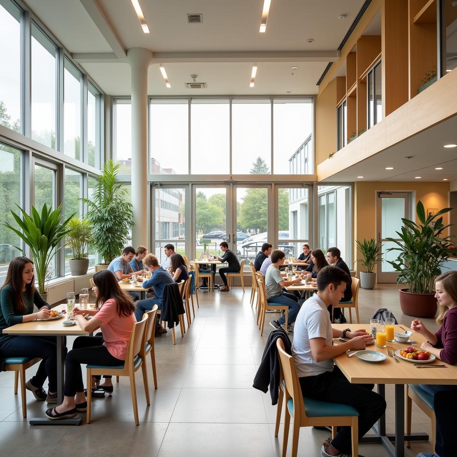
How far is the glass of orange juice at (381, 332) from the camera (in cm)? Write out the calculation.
Edges: (381, 321), (380, 347)
Actual size ≈ 18.9 cm
Size in pixels = √((381 − 380)² + (347 − 321)²) = 26 px
Focal length ≈ 360 px
Distance from the camera = focal length × actual size / size in pixels = 360 × 18.9 / 26 = 261.7 cm
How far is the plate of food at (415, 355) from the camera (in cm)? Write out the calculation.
Edges: (396, 350), (434, 360)
Actual size ≈ 25.5 cm
Size in pixels = √((434 − 396)² + (360 − 350)²) = 39 px
Distance from the camera = focal length × actual size / size in pixels = 360 × 25.5 / 39 = 235.4 cm
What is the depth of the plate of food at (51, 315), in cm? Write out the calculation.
Edges: (39, 318), (63, 316)
Actual size ≈ 23.0 cm
Size in pixels = √((63 − 39)² + (318 − 316)²) = 24 px
Distance from the camera = focal length × actual size / size in pixels = 360 × 23.0 / 24 = 345.0 cm
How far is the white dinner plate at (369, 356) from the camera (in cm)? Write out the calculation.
Edges: (355, 354), (386, 358)
Actual size ≈ 20.5 cm
Size in pixels = √((386 − 355)² + (358 − 354)²) = 31 px
Distance from the camera = focal length × actual size / size in pixels = 360 × 20.5 / 31 = 238.1 cm
